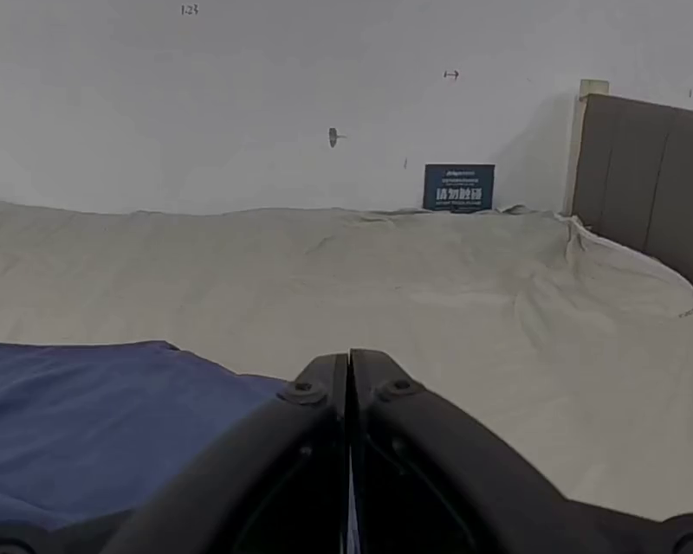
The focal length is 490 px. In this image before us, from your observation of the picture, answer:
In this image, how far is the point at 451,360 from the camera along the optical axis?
59.6 centimetres

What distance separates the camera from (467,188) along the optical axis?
3.796 feet

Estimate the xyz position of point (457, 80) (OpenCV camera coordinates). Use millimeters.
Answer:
(259, -442, 1045)

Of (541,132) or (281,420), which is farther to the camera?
(541,132)

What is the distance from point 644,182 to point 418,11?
0.609 m

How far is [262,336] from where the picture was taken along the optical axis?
2.101 feet

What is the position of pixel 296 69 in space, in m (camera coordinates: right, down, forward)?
(-0.113, -0.452, 1.012)

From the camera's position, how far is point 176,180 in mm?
1101

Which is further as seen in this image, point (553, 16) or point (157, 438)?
point (553, 16)

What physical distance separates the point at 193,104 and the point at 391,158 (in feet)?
1.555

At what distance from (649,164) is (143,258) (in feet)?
3.035

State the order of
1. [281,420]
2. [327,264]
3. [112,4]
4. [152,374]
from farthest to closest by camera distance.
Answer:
1. [112,4]
2. [327,264]
3. [152,374]
4. [281,420]

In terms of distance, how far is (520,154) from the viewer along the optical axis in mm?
1131

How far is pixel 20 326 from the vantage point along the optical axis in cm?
58.7

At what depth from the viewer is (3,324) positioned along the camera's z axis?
582mm

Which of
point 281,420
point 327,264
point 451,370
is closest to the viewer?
point 281,420

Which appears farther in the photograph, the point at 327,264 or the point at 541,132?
the point at 541,132

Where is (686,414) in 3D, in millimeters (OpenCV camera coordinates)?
(361, 174, 453)

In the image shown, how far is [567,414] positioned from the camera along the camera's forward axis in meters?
0.492

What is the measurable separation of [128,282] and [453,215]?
692mm

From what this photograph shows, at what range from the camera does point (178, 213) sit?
113.5 cm

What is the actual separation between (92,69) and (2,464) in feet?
3.040

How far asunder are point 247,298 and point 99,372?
26.3cm
